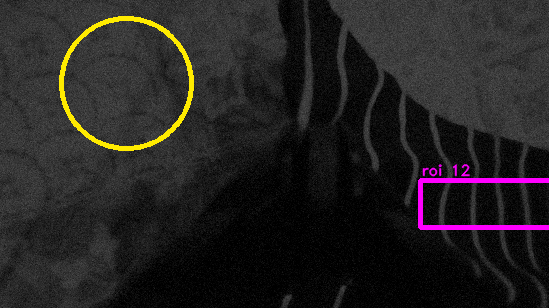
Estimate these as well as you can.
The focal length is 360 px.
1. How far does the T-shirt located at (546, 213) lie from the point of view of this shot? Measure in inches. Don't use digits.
Eight inches.
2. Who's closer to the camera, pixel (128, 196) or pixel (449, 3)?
Pixel (128, 196).
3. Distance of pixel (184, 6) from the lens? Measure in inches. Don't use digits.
Eight inches.
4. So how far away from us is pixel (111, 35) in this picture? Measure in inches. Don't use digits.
Seven inches.
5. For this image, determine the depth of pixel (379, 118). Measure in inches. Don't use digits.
Seven inches.
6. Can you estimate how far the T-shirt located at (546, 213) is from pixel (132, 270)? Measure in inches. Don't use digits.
Nine inches.
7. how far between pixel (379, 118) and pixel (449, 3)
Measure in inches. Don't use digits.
Four inches.
